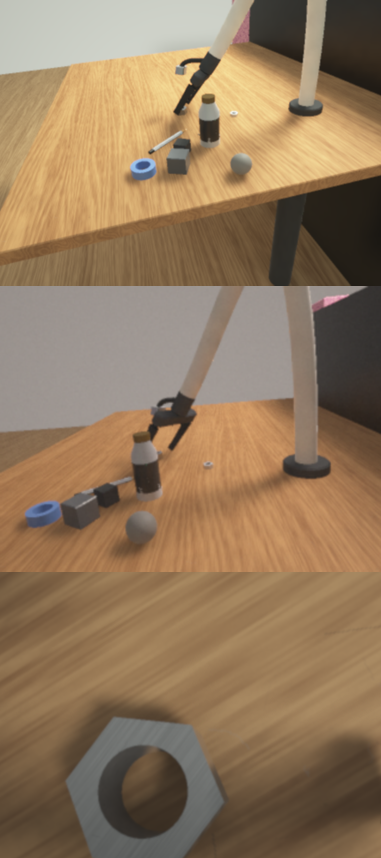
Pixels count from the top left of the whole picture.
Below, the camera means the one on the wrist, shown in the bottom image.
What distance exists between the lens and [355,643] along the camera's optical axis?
0.107m

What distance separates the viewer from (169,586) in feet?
0.387

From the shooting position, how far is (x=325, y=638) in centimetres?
10.8

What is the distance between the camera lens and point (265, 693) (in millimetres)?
108

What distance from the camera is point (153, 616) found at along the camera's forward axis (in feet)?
0.384

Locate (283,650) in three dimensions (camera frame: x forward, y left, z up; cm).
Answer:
(10.9, -2.5, 1.7)

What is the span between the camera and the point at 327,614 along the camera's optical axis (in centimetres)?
10.9

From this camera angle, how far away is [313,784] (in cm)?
10.2

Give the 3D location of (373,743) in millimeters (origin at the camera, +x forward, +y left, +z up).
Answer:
(101, -46, -7)

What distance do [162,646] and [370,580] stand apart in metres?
0.058

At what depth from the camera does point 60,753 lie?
0.375ft

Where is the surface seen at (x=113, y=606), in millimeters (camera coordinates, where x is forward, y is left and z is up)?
(120, 22, 31)

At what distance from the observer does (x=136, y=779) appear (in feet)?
0.359
